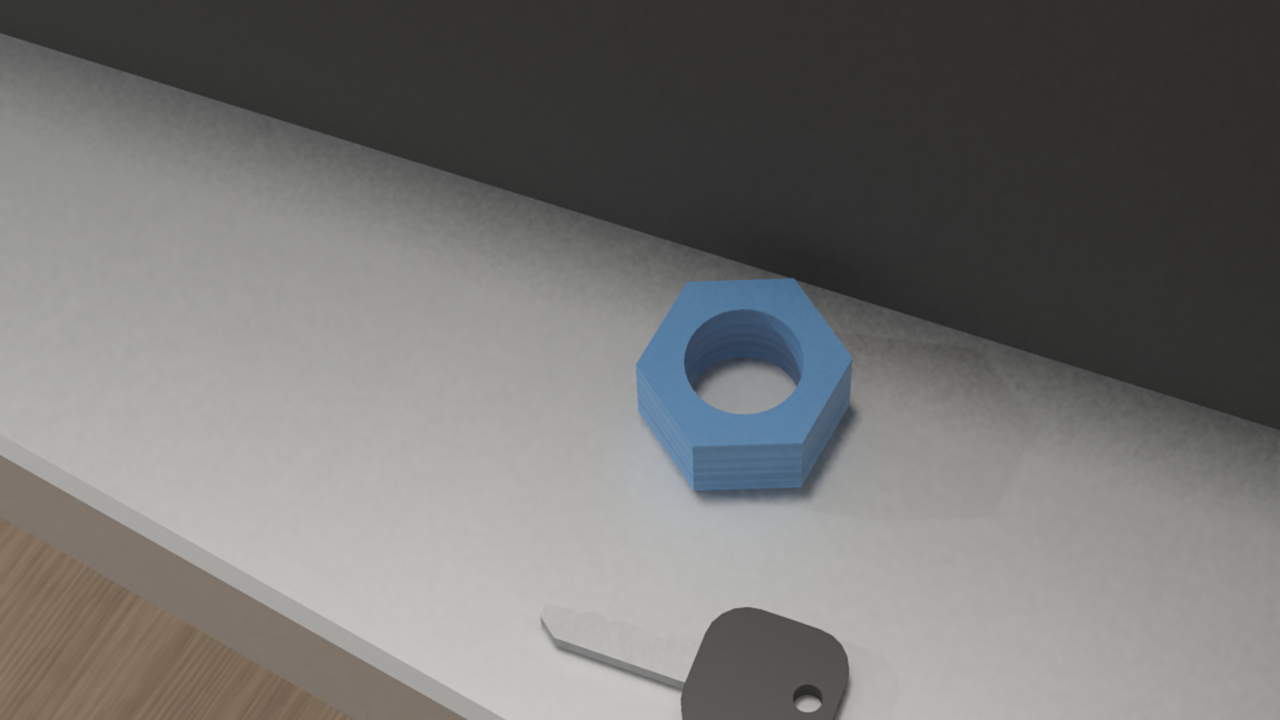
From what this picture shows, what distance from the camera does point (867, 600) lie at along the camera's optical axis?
1.497 feet

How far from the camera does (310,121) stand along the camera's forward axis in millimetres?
493

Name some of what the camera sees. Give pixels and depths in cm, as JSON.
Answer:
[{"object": "key", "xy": [720, 665], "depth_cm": 44.8}]

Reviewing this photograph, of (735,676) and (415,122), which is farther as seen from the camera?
(415,122)

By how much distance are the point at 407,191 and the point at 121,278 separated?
0.043 meters

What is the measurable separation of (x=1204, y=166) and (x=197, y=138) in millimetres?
155

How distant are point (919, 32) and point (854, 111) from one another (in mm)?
23

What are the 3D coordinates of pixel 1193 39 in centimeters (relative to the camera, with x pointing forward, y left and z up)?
(39.8, -6.5, 3.8)

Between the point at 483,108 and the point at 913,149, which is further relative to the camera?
the point at 483,108

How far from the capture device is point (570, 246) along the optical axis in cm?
48.5

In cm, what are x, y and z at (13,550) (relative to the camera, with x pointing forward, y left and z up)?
(149.3, 27.8, -8.4)

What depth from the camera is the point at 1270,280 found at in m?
0.436

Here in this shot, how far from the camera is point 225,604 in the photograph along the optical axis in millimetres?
470

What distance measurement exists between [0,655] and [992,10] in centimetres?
112.2

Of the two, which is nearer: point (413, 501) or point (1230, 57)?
point (1230, 57)

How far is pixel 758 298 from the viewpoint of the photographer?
0.464 meters

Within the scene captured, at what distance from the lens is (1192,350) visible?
18.02 inches

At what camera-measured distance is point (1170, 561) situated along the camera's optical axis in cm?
45.8
